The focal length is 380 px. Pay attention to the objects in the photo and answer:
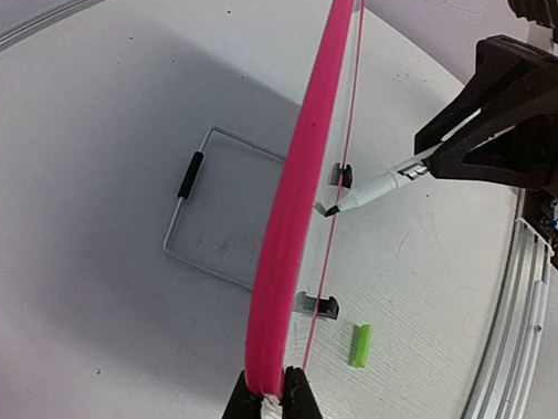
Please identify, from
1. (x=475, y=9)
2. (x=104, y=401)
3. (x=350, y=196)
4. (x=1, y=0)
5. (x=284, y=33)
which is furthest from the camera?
(x=475, y=9)

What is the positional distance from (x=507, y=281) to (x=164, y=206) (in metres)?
0.46

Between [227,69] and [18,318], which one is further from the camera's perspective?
[227,69]

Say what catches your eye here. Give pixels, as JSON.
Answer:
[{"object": "wire stand", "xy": [213, 202]}]

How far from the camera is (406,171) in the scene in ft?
0.54

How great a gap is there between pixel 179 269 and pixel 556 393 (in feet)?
1.74

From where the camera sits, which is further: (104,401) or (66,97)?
(66,97)

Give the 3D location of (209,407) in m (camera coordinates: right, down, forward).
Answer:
(-0.057, 0.164, 0.279)

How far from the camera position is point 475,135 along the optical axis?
15.5 centimetres

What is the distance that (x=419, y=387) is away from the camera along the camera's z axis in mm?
347

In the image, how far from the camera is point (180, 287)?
320 millimetres

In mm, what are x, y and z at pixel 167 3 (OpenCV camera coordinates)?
(-170, -311, 496)

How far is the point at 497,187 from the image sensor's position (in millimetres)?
554

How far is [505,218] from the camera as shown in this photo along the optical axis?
1.714ft

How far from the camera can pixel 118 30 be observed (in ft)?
1.44

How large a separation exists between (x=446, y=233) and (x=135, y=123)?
0.40 metres

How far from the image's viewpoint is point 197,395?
28.1cm

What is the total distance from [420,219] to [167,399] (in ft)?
1.16
